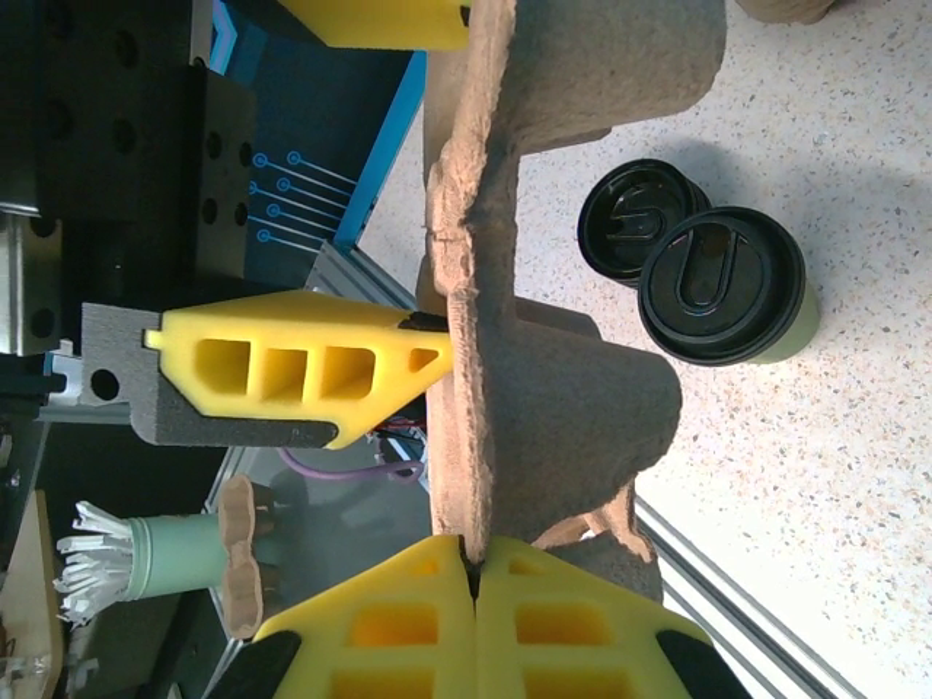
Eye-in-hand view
Is the sign of range_to(the black lid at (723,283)) minus range_to(the brown cup carrier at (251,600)) negative or positive? -> Negative.
If you edit the photo so the brown cup carrier and the black lid trade places, would the brown cup carrier then be on the left or right of the black lid? -> Right.
After swapping the positions of the black lid and the brown cup carrier in an editor, which side of the black lid is the brown cup carrier on, left or right? -> Right.
